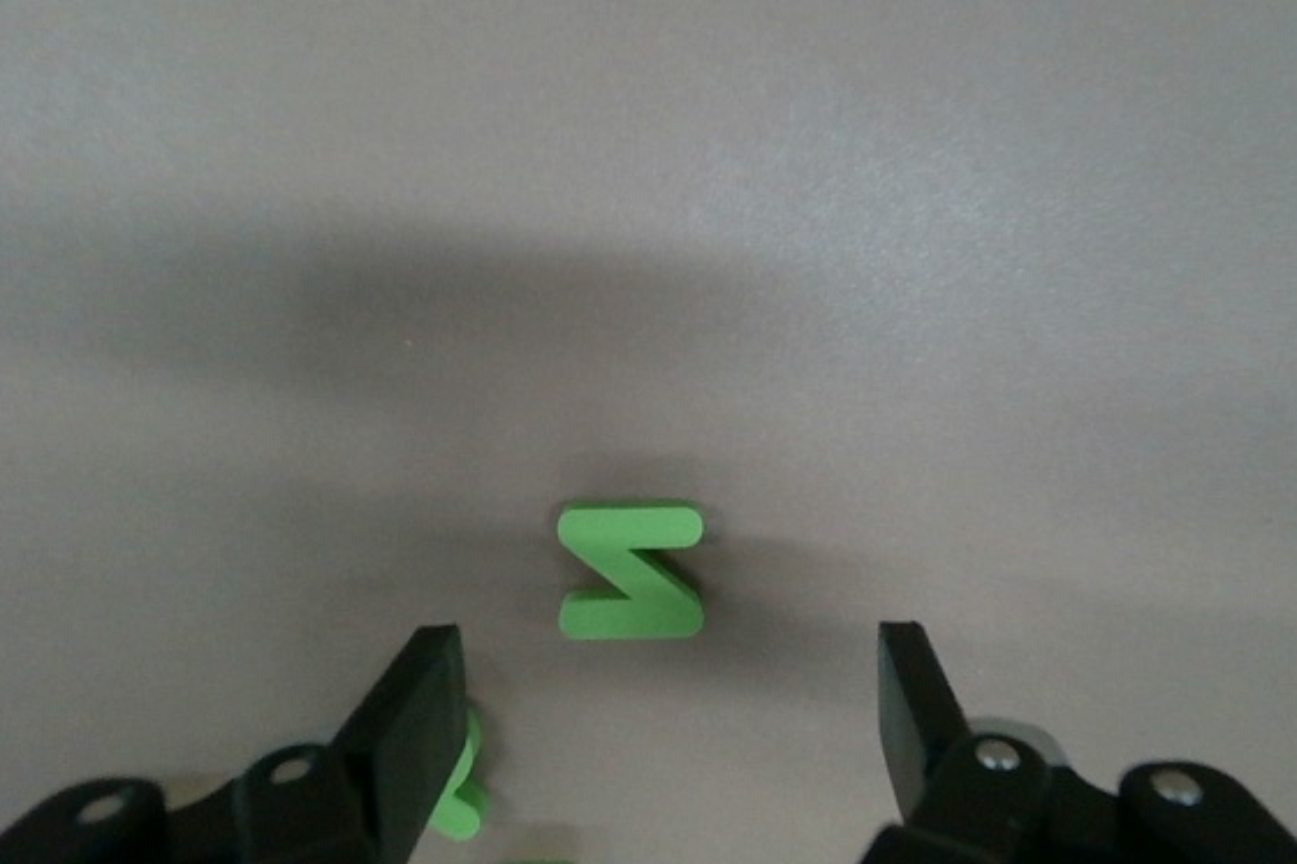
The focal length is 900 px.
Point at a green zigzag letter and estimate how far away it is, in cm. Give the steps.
Position in the image: (631, 570)
Opposite edges: (630, 506), (633, 638)
Size in pixels = √((633 - 630)² + (638 - 506)²) = 132 px
True size ≈ 2.9 cm
Depth = focal length × true size / size in pixels = 900 × 2.9 / 132 = 19.8 cm
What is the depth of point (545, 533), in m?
0.204
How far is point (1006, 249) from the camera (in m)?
0.203
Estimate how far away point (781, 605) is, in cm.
20.8
